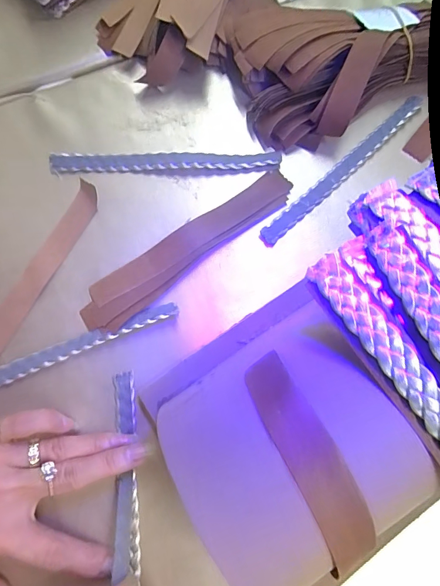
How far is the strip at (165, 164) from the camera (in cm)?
29.3
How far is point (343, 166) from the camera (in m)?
0.289
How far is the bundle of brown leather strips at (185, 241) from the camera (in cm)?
27.8
